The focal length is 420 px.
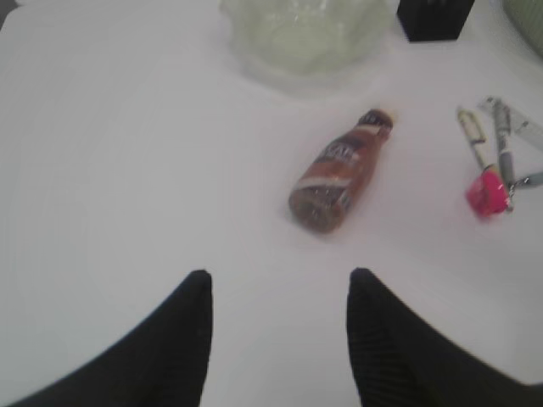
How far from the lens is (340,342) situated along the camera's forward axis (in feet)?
1.170

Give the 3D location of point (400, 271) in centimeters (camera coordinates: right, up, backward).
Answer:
(12.1, -7.8, -39.6)

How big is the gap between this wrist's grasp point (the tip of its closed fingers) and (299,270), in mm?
276

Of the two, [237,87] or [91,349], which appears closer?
[91,349]

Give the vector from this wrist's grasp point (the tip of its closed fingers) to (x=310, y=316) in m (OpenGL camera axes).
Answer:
(0.031, -0.080, -0.247)

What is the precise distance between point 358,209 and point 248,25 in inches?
11.72

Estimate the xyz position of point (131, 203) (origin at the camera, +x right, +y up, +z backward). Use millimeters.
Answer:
(-143, -14, -424)

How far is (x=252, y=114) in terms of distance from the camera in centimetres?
50.2

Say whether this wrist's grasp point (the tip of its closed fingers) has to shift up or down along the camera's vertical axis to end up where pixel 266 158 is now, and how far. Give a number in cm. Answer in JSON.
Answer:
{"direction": "up", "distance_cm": 6.7}

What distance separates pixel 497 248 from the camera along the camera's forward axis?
0.414 meters

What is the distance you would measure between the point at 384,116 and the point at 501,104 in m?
0.178

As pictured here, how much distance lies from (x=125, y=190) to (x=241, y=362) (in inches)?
8.24

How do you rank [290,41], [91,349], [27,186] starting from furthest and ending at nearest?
[290,41] → [27,186] → [91,349]

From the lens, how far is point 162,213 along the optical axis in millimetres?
420

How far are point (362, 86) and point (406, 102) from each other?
0.193ft

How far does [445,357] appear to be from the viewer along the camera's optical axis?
0.248ft

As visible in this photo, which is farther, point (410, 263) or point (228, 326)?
point (410, 263)

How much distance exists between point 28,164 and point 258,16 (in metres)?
0.350

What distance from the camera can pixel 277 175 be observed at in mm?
452

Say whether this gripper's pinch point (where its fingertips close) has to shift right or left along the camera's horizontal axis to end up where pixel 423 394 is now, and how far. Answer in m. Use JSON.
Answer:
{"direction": "right", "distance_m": 0.021}

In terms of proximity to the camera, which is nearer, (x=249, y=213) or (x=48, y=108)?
(x=249, y=213)

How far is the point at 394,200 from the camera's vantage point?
0.441 m

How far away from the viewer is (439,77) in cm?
55.5

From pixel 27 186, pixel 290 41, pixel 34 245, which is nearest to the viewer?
pixel 34 245

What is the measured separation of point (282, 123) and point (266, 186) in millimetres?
94

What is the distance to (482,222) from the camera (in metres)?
0.430

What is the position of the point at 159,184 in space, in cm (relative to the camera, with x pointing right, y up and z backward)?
(-11.8, 0.6, -43.9)
